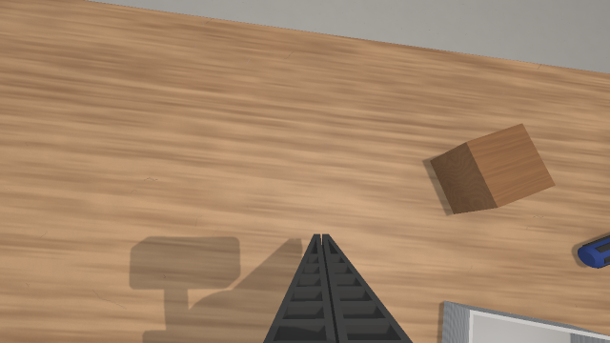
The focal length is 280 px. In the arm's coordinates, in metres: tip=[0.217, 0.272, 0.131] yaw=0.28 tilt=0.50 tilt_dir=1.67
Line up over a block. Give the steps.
Block: at (492, 171)
Going straight down, the gripper lands at: (310, 240)
Error right in the image ≈ 0.126 m
Error up in the image ≈ 0.049 m
Image right, in the arm's axes = (cos(yaw), sin(yaw)) = (cos(0.28), sin(0.28)) = (0.961, 0.276)
Image up, in the arm's axes = (-sin(yaw), cos(yaw)) = (-0.276, 0.961)
Move = error right · image right + error up · image up = 0.126 · (0.961, 0.276) + 0.049 · (-0.276, 0.961) = (0.108, 0.082) m
Goal = tip + move = (0.217, 0.272) + (0.108, 0.082) = (0.325, 0.354) m
Distance to move = √(0.108² + 0.082²) = 0.136 m
Lined up before the move (within 0.02 m)? 0.136 ≥ 0.02, so no
